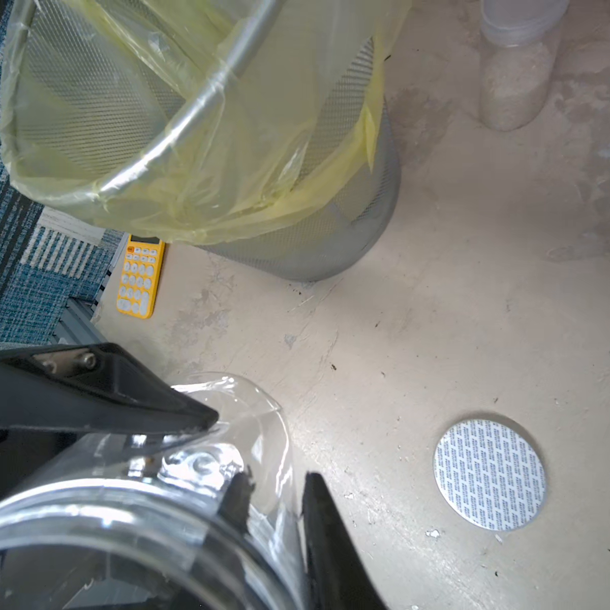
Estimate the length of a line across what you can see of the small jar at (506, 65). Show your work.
True span ≈ 5.8 cm
Opposite edges: (480, 65), (554, 66)
Span in the image = sqrt((554 - 480)^2 + (66 - 65)^2) = 74 px
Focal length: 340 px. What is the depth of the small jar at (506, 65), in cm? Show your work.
Depth = focal length * true span / span in the image = 340 * 5.8 / 74 = 26.6 cm
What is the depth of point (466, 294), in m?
0.33
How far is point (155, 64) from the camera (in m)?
0.31
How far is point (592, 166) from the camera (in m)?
0.30
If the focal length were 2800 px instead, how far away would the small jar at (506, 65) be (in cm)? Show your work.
Depth = focal length * true span / span in the image = 2800 * 5.8 / 74 = 219.5 cm
